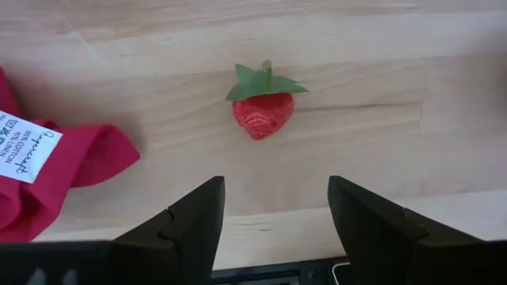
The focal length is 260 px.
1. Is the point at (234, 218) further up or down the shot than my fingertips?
down
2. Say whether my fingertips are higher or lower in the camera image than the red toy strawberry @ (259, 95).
lower
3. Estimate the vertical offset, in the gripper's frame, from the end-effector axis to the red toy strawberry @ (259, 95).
up: 3.6 cm
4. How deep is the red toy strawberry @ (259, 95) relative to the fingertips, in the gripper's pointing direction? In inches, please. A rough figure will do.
1 inch
